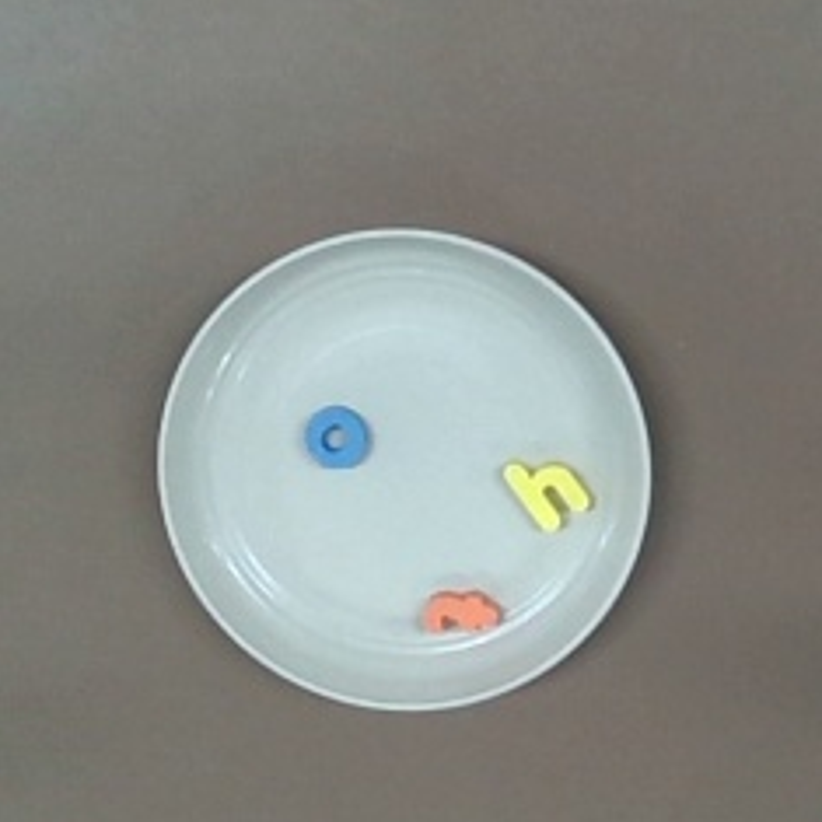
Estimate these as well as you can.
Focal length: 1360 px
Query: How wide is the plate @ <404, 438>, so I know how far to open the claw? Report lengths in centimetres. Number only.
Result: 19.9
